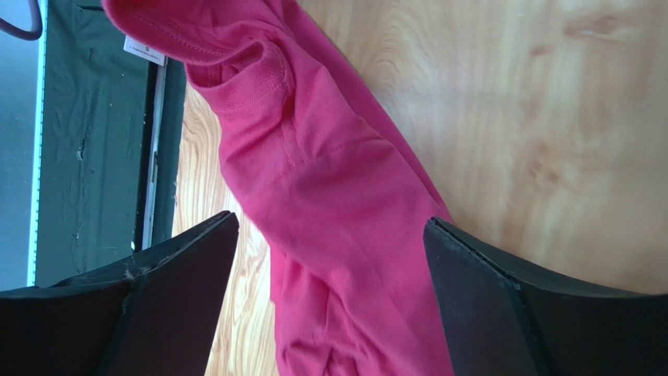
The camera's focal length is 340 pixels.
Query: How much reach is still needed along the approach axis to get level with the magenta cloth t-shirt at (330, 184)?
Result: 2.3 inches
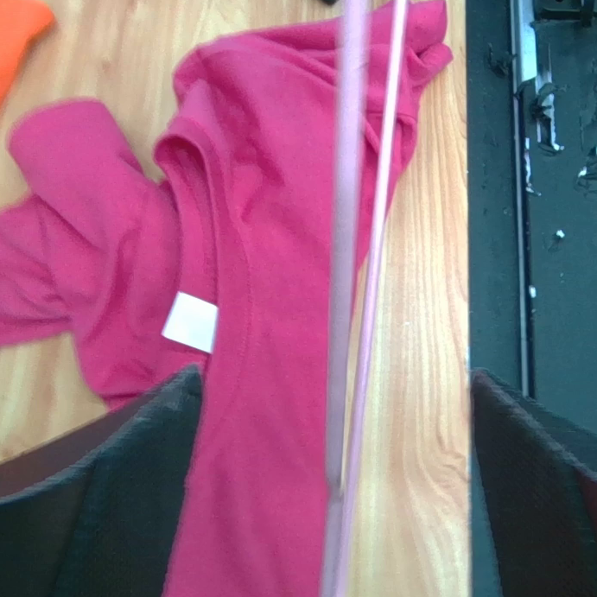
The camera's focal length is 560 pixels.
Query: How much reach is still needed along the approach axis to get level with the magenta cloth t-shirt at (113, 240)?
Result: 6.1 inches
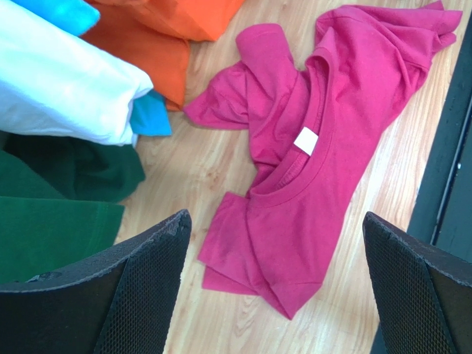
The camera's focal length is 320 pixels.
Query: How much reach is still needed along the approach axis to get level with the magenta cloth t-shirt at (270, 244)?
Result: 4.5 inches
